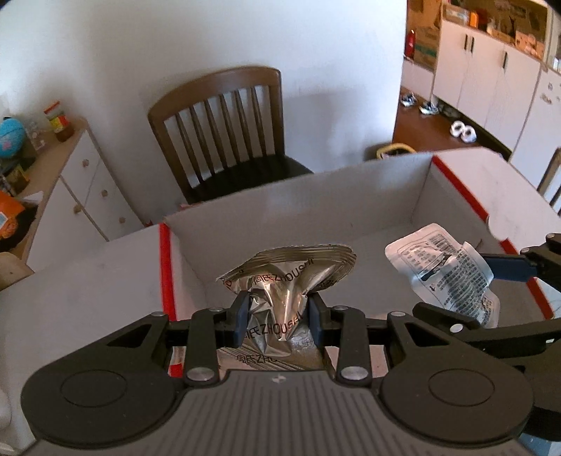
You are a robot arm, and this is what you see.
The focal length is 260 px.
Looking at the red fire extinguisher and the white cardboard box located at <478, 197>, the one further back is the red fire extinguisher.
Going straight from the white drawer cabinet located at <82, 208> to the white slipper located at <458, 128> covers 257.7cm.
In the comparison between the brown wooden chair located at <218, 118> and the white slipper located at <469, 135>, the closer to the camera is the brown wooden chair.
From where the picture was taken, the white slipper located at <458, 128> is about 176.3cm away.
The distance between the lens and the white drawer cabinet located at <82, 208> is 58.3cm.
